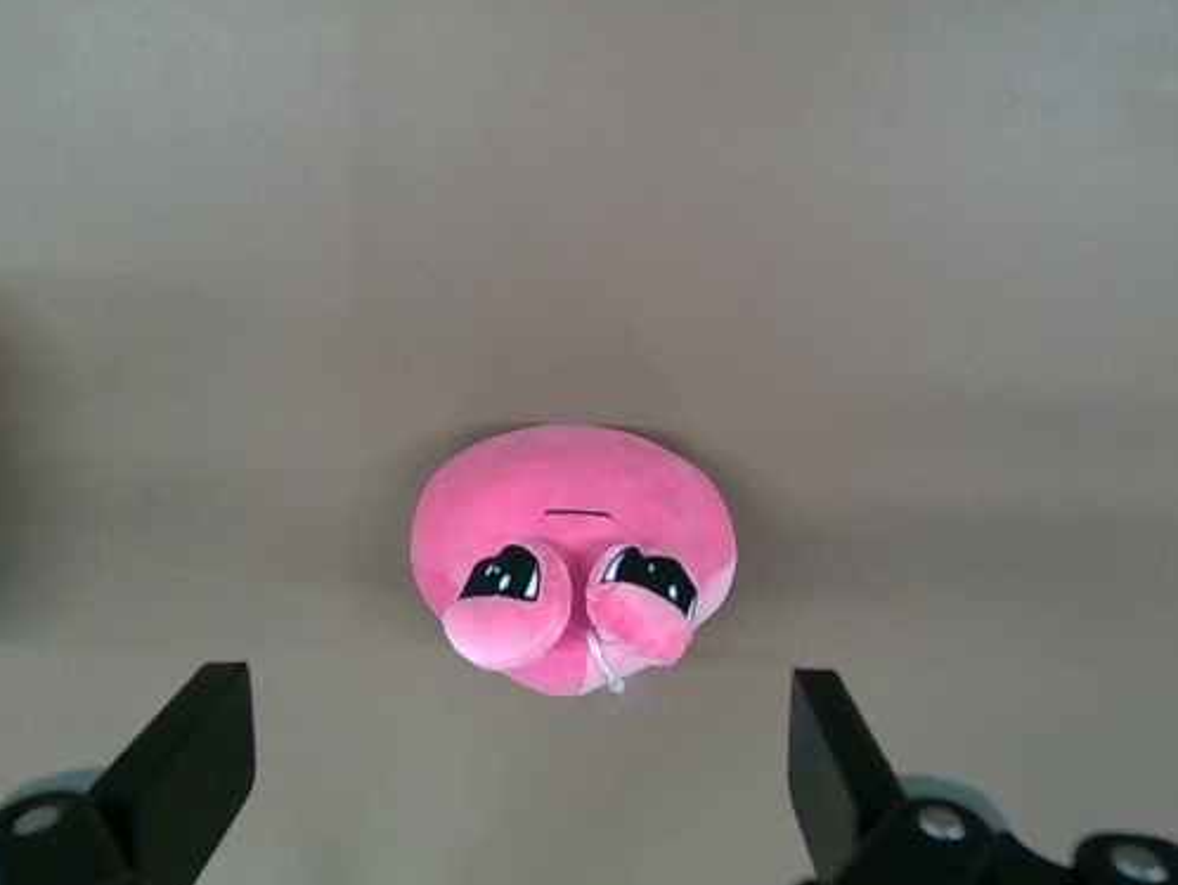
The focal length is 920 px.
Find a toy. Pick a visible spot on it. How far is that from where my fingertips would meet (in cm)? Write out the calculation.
Where the fingertips would meet: pixel (532, 692), depth ≈ 16.4 cm
Toy: pixel (575, 559), depth ≈ 44.2 cm
Forward = object depth - fingertip depth = 44.2 - 16.4 = 27.8 cm
Right of the fingertips ≈ 0.3 cm
Down from the fingertips ≈ 3.7 cm
Total distance = √(forward² + right² + down²) = √(27.8² + 0.3² + 3.7²) = 28.0 cm
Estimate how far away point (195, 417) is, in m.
0.594
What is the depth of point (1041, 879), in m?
0.102
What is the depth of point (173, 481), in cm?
60.3
